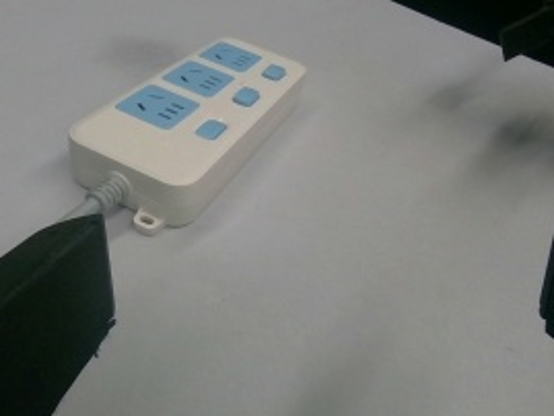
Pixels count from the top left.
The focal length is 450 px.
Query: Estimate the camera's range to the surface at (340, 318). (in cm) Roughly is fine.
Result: about 20 cm
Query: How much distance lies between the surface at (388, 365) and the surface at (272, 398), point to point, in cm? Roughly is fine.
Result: about 5 cm
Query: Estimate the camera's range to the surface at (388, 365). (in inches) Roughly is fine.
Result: about 7 in
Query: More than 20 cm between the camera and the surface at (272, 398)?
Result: no
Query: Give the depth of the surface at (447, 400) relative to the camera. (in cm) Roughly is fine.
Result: about 18 cm
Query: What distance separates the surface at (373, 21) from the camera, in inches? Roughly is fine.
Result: about 20 in
